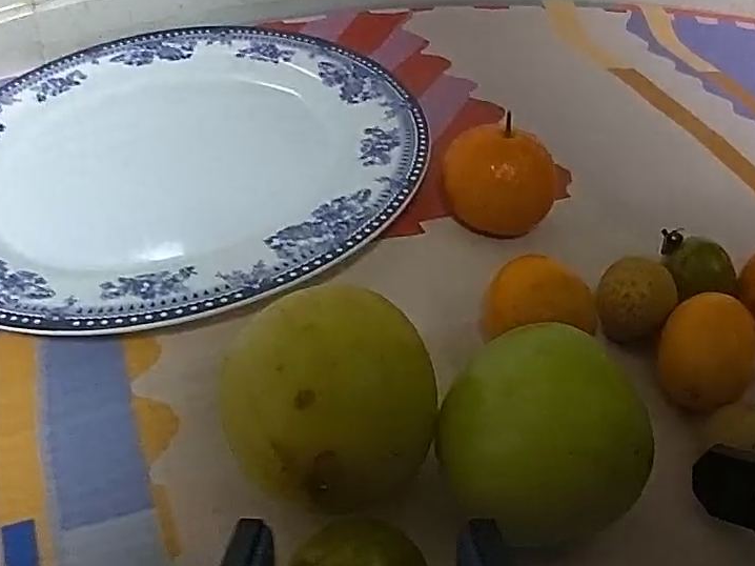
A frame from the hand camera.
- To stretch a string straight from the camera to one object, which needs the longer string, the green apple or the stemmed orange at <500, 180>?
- the stemmed orange
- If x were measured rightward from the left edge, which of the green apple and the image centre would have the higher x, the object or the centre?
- the object
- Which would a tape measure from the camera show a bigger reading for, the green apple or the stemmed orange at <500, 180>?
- the stemmed orange
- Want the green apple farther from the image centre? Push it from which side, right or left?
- left
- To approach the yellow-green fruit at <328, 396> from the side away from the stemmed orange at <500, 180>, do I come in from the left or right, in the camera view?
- left
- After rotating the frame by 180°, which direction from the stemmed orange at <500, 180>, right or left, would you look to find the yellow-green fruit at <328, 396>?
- right
